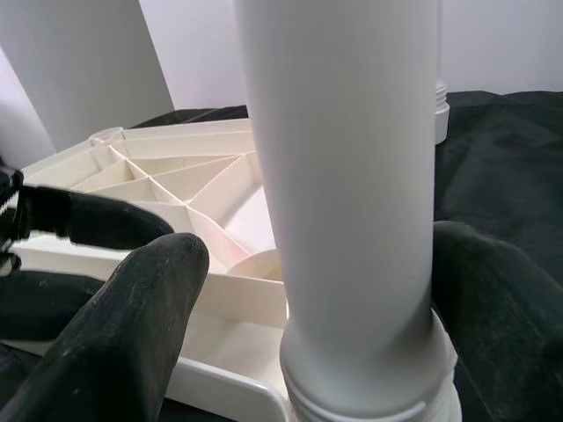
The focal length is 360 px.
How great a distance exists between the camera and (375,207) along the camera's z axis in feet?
0.207

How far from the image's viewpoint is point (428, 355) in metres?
0.080

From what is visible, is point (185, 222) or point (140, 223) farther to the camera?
point (185, 222)

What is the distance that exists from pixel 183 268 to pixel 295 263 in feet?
0.092

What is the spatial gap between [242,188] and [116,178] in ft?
0.595

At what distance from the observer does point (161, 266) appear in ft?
0.241

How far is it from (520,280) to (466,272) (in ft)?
0.036

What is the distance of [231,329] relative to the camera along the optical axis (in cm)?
19.8

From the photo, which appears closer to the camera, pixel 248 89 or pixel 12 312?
pixel 248 89

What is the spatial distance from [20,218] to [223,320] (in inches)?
4.58

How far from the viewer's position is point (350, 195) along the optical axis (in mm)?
62

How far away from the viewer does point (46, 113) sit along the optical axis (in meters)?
0.812

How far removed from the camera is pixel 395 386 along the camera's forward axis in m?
0.078

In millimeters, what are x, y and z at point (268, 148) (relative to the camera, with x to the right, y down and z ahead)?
(-2, -11, 66)

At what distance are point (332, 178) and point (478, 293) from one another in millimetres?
38

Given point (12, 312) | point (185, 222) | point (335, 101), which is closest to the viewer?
point (335, 101)

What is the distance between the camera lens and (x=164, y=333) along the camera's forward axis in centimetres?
7.0

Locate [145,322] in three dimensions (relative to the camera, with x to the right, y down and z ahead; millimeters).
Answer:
(-24, 21, 62)

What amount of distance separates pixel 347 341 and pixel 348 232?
27 mm

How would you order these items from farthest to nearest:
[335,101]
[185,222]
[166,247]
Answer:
[185,222] > [166,247] > [335,101]

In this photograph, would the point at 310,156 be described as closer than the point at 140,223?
Yes

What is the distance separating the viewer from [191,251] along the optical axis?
9.1cm

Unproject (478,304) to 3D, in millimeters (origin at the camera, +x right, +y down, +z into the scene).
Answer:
(39, 20, 69)
